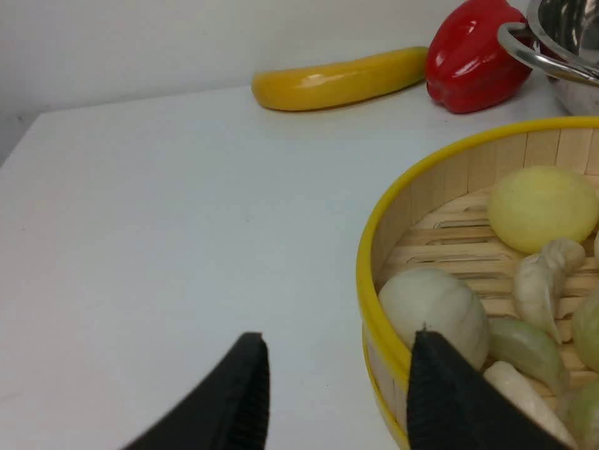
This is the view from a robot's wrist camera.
Could you check which is nearer to the camera, pixel (291,324) or pixel (214,264)? Use a full sentence.
Answer:
Looking at pixel (291,324) and pixel (214,264), what sits nearer the lens is pixel (291,324).
Estimate the real-world distance between pixel (224,279) and pixel (427,276). Use m. No need to be exact. Use a full sentence.
Answer:
Between pixel (224,279) and pixel (427,276), the distance is 0.14 m.
Tell me the distance between the camera and pixel (156,287). Use m. No need to be exact. Use a full sentence.
Answer:
Pixel (156,287) has a depth from the camera of 0.35 m.
I'd like the distance from the camera to pixel (224,279). Use m. No need to be exact. Use a full sentence.
Answer:
From the lens, pixel (224,279) is about 0.34 m away.
